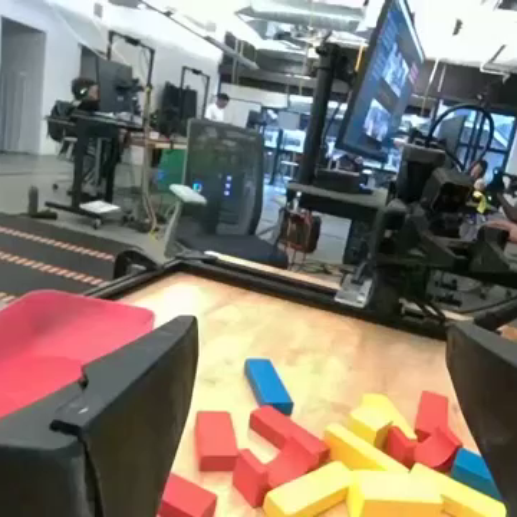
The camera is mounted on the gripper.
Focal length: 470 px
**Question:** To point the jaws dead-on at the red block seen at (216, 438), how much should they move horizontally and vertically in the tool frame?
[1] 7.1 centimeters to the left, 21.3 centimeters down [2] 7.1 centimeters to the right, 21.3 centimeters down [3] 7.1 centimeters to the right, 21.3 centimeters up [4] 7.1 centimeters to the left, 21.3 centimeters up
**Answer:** [1]

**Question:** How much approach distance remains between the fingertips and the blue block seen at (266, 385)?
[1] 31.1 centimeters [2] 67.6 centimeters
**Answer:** [1]

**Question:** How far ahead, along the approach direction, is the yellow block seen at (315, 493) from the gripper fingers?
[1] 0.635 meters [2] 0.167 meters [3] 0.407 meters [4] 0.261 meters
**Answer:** [2]

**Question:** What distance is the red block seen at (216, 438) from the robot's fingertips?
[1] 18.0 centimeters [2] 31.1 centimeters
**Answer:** [2]

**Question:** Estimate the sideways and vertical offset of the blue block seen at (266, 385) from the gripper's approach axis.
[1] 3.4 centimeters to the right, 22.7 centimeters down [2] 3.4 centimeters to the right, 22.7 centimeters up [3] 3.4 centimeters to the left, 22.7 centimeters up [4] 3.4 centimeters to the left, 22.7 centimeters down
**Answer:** [4]

